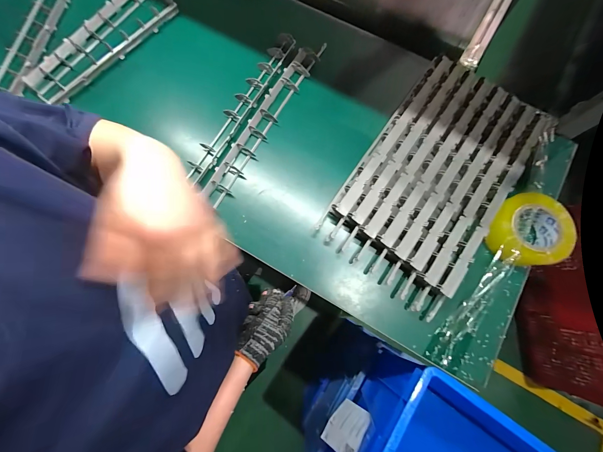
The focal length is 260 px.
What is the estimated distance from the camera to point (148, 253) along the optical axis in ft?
0.724

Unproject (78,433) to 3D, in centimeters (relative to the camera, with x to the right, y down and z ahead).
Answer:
(-15.0, 14.0, 17.2)

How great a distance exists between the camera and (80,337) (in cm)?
18.0

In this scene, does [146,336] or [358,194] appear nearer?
[146,336]

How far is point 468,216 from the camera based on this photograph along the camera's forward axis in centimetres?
47.1

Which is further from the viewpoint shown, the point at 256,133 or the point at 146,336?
the point at 256,133

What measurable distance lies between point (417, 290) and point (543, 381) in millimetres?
1387

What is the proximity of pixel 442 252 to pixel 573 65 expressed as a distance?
2.060 metres

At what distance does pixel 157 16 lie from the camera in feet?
2.085

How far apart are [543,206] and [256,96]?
62.0 cm

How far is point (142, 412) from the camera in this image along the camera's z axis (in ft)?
0.694

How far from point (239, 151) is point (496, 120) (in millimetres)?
529

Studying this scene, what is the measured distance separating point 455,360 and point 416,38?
2.395ft

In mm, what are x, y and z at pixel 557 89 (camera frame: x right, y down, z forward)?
(1657, -883, 1653)

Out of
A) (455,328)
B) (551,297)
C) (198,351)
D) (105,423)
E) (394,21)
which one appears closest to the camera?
(105,423)

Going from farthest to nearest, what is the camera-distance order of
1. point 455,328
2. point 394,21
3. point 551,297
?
point 551,297 > point 394,21 > point 455,328

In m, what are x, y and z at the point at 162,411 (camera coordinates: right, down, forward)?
(-0.124, 0.165, 0.226)

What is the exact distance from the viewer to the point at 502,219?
1.632 feet

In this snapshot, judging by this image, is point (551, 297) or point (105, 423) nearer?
point (105, 423)

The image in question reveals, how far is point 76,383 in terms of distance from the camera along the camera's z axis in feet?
0.582

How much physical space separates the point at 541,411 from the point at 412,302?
1552 millimetres

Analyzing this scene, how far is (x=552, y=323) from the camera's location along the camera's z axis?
1.226 metres

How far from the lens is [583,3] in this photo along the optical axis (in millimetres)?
1468
